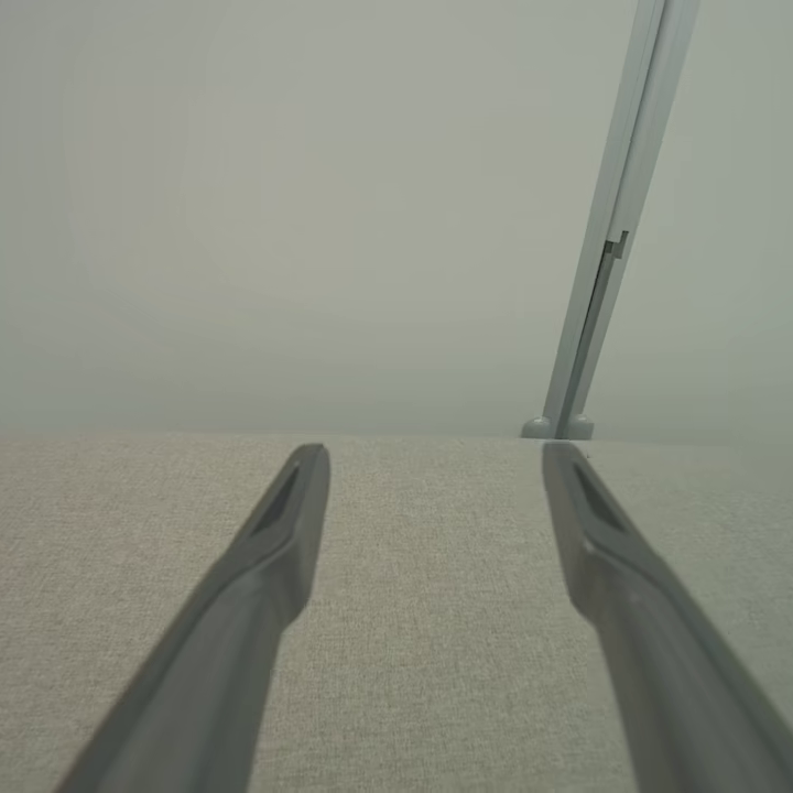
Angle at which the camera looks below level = 24 deg
